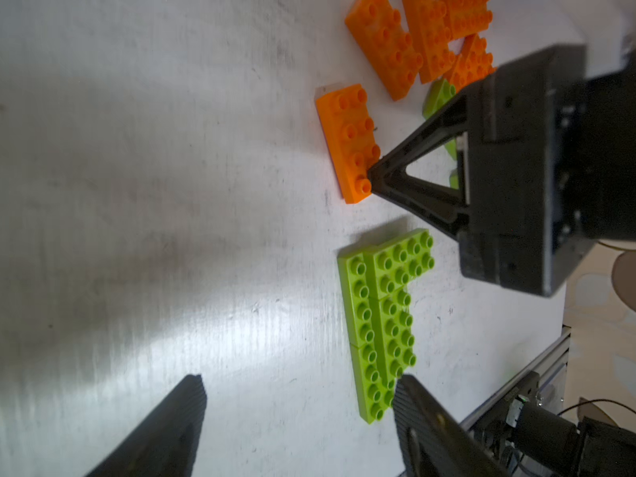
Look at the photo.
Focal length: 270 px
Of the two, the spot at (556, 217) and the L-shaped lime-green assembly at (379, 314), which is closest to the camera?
The spot at (556, 217).
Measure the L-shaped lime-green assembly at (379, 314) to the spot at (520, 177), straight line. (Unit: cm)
12.2 cm.
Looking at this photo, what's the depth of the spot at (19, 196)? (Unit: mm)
89 mm.
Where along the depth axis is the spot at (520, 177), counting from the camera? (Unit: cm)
9.1 cm.
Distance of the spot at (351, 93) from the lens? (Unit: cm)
16.6 cm.
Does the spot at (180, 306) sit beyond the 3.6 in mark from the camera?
Yes.
